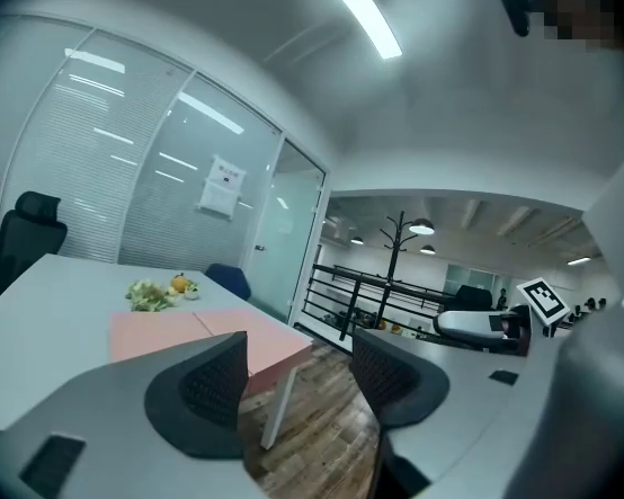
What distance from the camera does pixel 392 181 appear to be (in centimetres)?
205.9

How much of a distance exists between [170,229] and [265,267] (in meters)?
1.68

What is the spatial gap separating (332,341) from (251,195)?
6.682 ft

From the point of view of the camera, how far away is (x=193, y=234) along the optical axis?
4.131 feet

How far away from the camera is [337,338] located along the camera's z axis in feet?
7.15

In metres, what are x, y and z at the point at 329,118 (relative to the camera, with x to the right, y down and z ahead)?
(0.294, -2.042, 2.280)

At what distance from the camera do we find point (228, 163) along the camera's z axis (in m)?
1.36

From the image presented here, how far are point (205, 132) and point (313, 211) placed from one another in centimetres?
167.3

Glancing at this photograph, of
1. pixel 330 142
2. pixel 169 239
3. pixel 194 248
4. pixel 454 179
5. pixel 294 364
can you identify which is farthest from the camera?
pixel 330 142

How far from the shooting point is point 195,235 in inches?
50.18

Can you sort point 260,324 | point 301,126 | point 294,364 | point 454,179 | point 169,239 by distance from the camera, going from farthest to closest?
point 301,126 > point 454,179 > point 169,239 > point 260,324 > point 294,364

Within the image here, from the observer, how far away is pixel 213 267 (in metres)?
1.27

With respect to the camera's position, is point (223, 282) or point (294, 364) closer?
point (294, 364)

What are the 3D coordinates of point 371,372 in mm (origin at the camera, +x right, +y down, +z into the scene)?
(30, 61, 72)

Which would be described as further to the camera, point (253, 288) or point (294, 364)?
point (253, 288)

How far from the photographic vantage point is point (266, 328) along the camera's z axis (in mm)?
526

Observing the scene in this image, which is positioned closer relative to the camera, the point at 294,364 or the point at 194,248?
the point at 294,364

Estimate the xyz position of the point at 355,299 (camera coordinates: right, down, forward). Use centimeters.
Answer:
(56.0, 63.7, 212.1)

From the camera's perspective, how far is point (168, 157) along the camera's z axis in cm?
97.4

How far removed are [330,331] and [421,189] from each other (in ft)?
7.37

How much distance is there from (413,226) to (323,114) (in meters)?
2.56

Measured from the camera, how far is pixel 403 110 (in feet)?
6.58

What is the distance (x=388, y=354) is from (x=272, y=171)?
6.441ft
